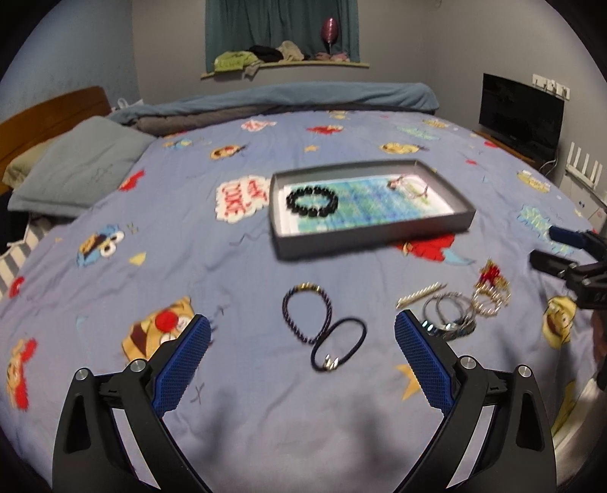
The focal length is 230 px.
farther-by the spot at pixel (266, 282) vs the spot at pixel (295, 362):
7.4 centimeters
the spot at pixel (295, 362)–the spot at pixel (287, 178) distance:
32.0 centimeters
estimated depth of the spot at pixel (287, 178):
40.9 centimeters
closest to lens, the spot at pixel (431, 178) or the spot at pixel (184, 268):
the spot at pixel (184, 268)
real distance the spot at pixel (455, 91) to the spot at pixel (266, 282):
229.5 centimeters
